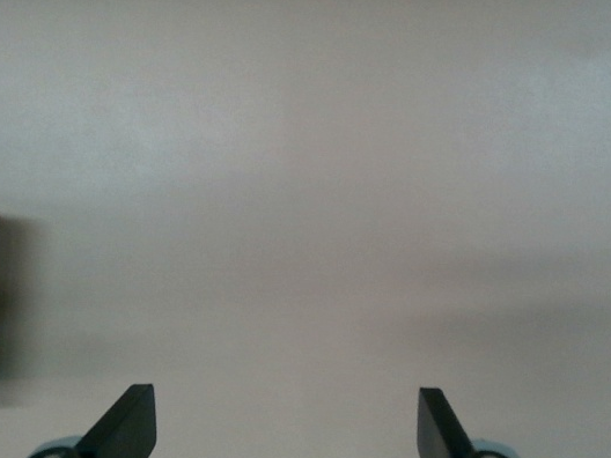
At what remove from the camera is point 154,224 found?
55.6 cm

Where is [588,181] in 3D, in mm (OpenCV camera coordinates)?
(339, -58, 522)

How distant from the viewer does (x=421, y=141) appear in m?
0.529

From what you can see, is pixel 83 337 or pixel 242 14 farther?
pixel 83 337

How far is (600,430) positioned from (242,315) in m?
0.481

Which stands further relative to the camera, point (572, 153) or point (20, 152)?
point (20, 152)

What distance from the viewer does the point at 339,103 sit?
52.9cm

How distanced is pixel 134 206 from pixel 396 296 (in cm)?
34.0

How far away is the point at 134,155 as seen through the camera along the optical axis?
549mm

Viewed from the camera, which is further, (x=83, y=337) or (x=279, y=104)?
(x=83, y=337)

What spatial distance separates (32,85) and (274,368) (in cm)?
45.4

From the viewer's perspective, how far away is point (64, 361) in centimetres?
58.1

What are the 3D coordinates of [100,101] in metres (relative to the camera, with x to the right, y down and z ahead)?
(-0.246, -0.153, 0.544)

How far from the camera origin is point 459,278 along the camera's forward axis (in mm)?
543

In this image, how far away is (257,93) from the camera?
53.3cm

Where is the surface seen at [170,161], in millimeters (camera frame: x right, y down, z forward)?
(-162, -82, 547)

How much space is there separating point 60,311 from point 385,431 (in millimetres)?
443

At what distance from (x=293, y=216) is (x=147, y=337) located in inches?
9.51

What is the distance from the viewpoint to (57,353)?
0.581m

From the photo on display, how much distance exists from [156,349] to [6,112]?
13.47 inches

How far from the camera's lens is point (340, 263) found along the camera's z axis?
54.9cm
